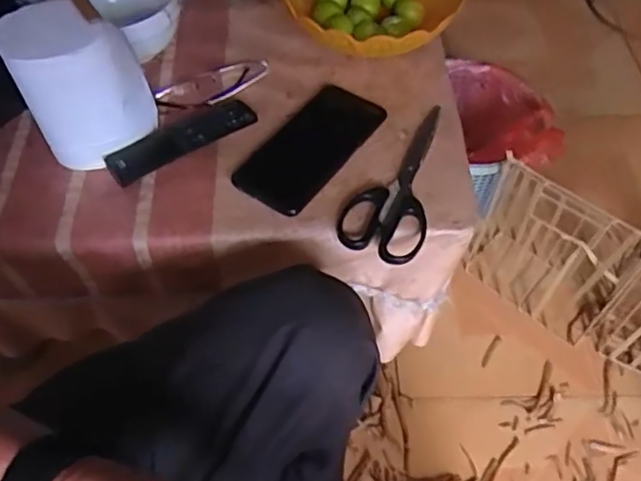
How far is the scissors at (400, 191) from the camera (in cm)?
56.8
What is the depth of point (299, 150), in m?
0.583
